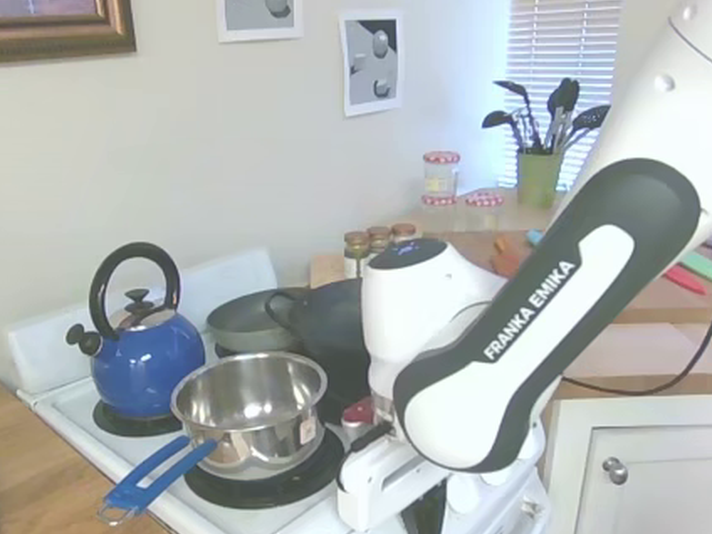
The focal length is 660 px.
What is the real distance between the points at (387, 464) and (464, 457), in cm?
15.2
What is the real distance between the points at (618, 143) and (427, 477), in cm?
37.9
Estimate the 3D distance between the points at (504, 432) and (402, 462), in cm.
19.4
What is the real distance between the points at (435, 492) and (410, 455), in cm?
8.3
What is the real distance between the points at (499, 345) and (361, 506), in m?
0.245
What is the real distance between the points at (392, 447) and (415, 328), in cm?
12.6
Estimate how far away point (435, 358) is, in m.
0.454
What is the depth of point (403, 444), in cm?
60.8
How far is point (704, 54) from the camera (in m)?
0.341
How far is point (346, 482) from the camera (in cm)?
59.4
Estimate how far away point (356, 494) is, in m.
0.590
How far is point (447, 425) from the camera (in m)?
0.449
